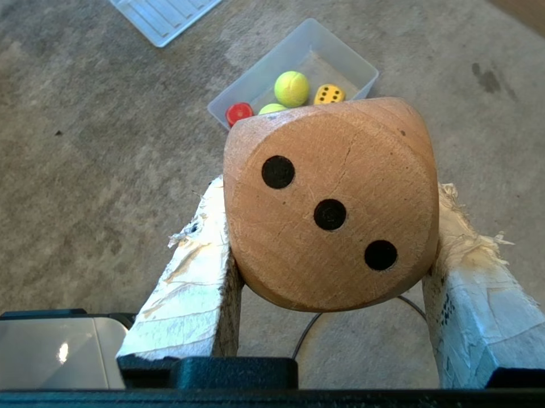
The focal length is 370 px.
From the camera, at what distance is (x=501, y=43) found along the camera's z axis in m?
0.72

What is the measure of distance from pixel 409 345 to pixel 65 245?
649 mm

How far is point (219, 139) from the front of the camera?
726 millimetres

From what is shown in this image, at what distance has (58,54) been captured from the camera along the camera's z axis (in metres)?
0.82

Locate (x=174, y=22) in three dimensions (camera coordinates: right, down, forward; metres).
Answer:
(-0.212, -0.396, 0.806)

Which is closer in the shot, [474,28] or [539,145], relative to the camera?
[539,145]

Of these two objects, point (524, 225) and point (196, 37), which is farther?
point (196, 37)

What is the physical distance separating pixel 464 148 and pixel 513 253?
0.21 metres

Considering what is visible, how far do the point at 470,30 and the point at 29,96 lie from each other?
3.070 ft

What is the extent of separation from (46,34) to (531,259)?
1.09 metres

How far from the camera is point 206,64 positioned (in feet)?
2.53

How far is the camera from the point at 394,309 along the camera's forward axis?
610 mm

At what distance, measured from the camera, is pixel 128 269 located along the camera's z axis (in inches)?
26.86

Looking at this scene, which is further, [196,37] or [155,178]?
[196,37]

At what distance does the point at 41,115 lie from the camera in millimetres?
783

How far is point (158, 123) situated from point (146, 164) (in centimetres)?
8.9

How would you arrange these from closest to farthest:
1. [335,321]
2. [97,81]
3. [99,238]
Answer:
[335,321]
[99,238]
[97,81]

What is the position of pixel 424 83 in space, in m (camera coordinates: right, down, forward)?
(0.305, -0.242, 0.711)

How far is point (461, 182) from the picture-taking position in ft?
2.14

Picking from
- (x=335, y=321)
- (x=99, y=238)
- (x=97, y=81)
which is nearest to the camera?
(x=335, y=321)

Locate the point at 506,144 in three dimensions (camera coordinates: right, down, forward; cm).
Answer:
(44.7, -11.4, 66.4)

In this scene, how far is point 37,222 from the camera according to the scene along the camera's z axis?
0.72 meters

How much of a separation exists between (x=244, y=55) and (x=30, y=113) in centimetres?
46.1
